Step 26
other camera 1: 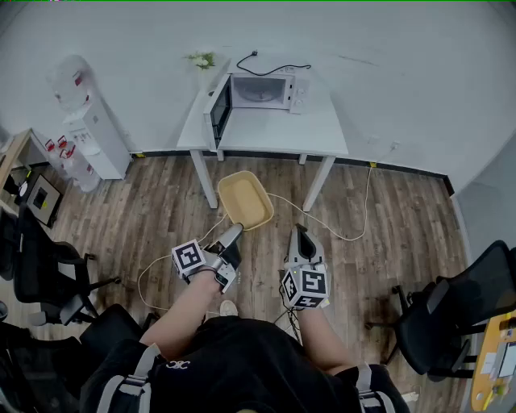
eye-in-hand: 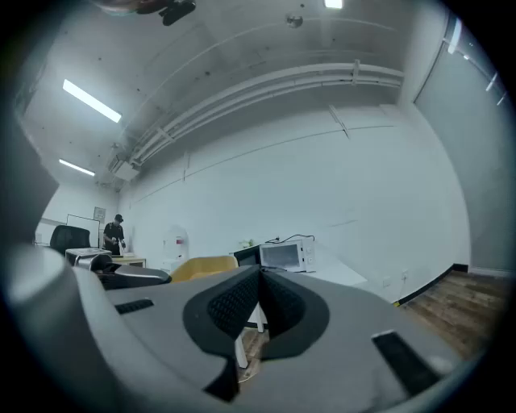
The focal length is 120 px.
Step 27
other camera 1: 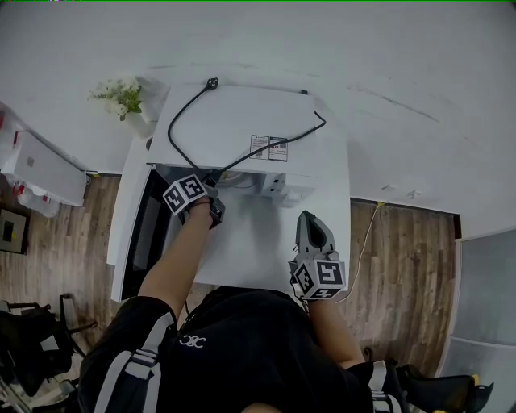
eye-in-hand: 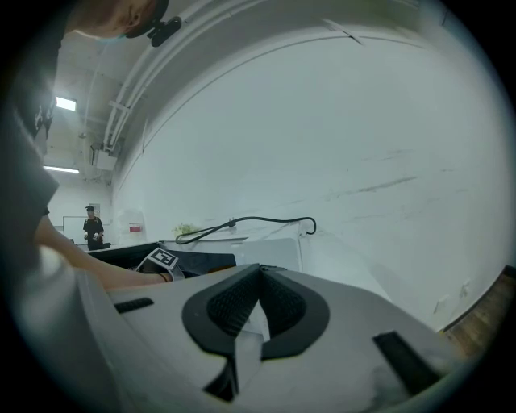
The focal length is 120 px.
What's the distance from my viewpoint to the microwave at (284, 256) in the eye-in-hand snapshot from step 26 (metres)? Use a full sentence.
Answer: The distance between the lens and the microwave at (284, 256) in the eye-in-hand snapshot from step 26 is 0.97 metres.
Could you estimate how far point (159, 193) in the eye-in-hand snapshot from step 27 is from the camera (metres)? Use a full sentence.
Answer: The range from the camera to point (159, 193) in the eye-in-hand snapshot from step 27 is 0.98 metres.
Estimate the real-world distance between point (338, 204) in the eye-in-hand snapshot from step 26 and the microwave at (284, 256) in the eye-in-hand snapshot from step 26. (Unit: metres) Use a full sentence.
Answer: Measured point to point, point (338, 204) in the eye-in-hand snapshot from step 26 and the microwave at (284, 256) in the eye-in-hand snapshot from step 26 are 0.82 metres apart.
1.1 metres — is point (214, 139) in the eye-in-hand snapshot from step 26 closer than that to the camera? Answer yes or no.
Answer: no
